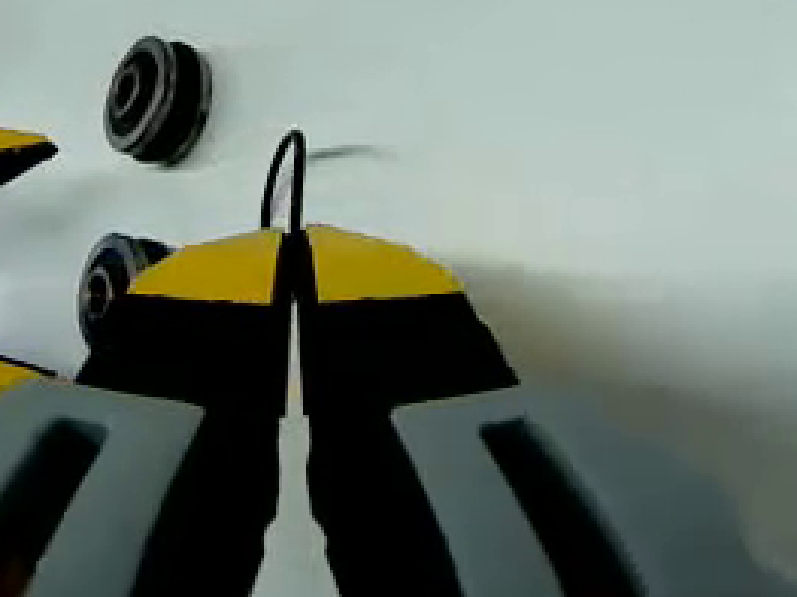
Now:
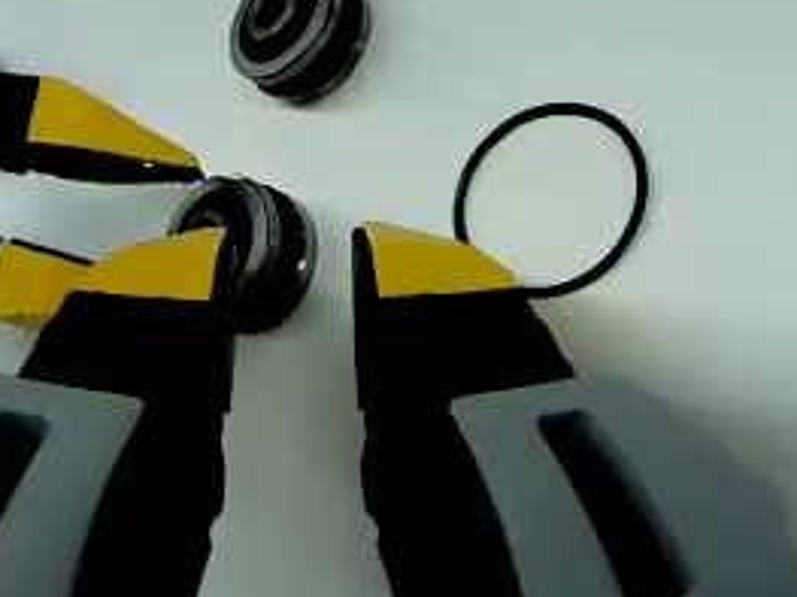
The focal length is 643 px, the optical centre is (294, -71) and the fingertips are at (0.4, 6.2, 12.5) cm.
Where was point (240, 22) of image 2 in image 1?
[108, 103]
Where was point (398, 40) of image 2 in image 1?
[240, 95]
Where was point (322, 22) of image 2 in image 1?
[161, 95]
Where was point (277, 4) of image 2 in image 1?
[129, 84]
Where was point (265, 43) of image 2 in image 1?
[123, 120]
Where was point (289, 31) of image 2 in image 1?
[138, 107]
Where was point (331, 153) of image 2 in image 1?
[198, 204]
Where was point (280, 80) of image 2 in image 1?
[140, 149]
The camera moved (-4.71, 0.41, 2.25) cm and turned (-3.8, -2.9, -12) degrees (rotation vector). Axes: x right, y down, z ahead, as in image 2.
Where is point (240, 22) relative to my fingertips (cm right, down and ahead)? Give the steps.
Match in image 1: (108, 103)
Lens distortion: too large to triangulate
Depth ≈ 19.8 cm
Right of the camera = (x - centre x) × depth / focal length = (240 - 294) × 19.8 / 643 = -1.7 cm
Down from the camera = (y - centre y) × depth / focal length = (22 - (-71)) × 19.8 / 643 = 2.9 cm
From the fingertips = (right, down, depth) - fingertips = (-1.7, 2.9, 19.8) - (0.4, 6.2, 12.5) = (-2.1, -3.3, 7.3) cm
Between the fingers? no
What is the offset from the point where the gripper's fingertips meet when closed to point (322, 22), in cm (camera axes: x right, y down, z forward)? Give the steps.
Match in image 1: (161, 95)
Lens distortion: small
Corrected for the turn = (161, 95) rotated by (3.8, 2.9, 12) degrees = (170, 22)
Disparity in x = 170 - 322 = -152 px
Pixels from centre = 170 - 294 = -124 px
Depth = (focal length × move right - pixels from centre × move ahead) / disparity = (643 × (-4.71) - (-124) × 2.25) / (-152) = (-3028.53 - (-279)) / (-152) = -2749.53 / (-152) = 18.1 cm
Right of the camera = (x - centre x) × depth / focal length = (322 - 294) × 18.1 / 643 = 0.8 cm
Down from the camera = (y - centre y) × depth / focal length = (22 - (-71)) × 18.1 / 643 = 2.6 cm
From the fingertips = (right, down, depth) - fingertips = (0.8, 2.6, 18.1) - (0.4, 6.2, 12.5) = (0.4, -3.6, 5.6) cm
Between the fingers? no
